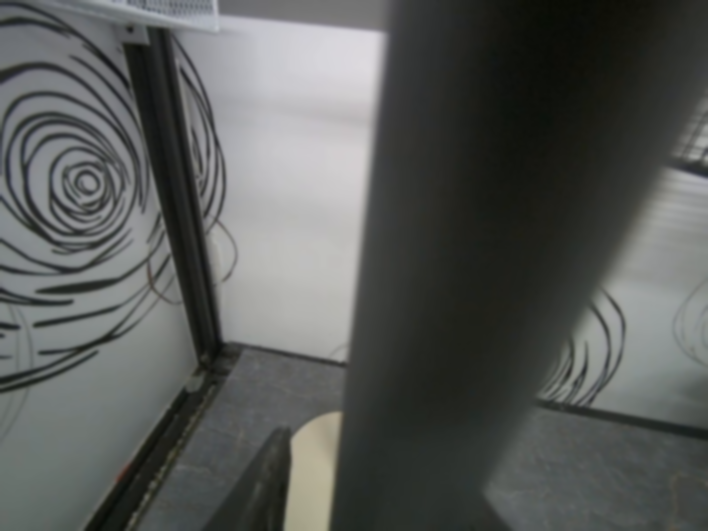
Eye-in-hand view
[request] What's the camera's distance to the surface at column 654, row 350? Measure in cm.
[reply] 39.4cm.
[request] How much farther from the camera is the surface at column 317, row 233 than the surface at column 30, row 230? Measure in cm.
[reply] 16.3cm.
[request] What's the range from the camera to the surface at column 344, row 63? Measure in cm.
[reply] 29.0cm.
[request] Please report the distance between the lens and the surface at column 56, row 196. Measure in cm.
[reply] 22.9cm.
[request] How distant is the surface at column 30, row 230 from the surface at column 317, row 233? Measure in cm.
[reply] 25.0cm.
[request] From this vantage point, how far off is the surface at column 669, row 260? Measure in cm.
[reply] 34.1cm.
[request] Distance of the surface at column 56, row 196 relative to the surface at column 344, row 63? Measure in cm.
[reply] 26.6cm.
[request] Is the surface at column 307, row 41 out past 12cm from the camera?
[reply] Yes.
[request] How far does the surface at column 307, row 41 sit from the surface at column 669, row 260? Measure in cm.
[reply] 45.5cm.
